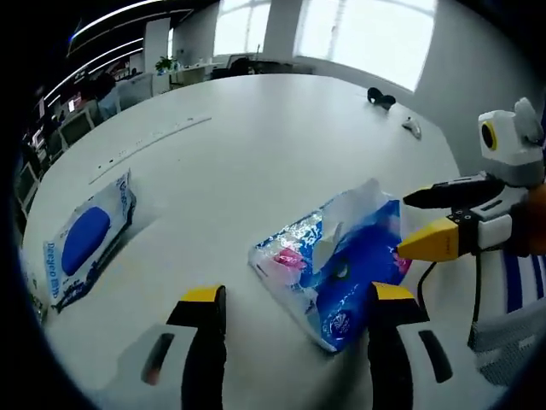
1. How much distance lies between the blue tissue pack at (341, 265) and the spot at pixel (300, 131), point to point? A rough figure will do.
11 in
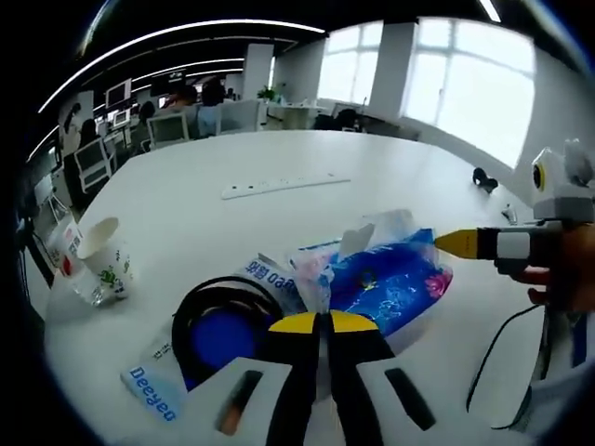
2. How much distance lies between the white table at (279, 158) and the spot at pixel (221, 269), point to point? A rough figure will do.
16 in
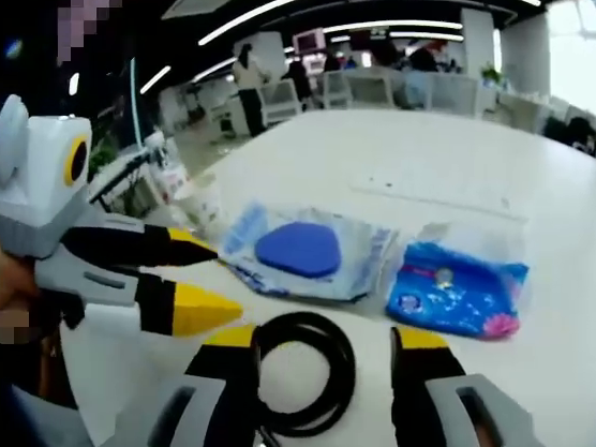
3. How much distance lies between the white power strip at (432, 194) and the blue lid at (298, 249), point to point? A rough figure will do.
9 in
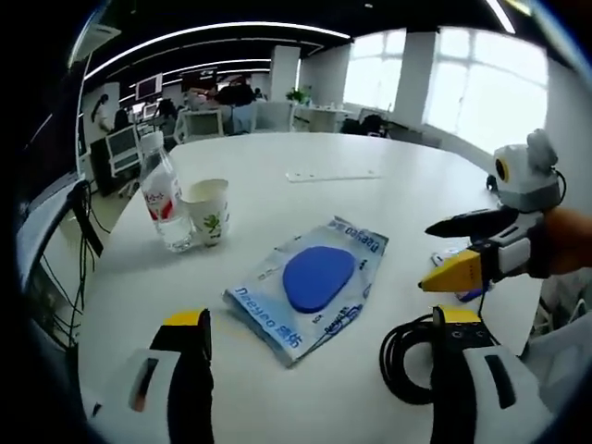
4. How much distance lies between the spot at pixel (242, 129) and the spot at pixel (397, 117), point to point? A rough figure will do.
96 in
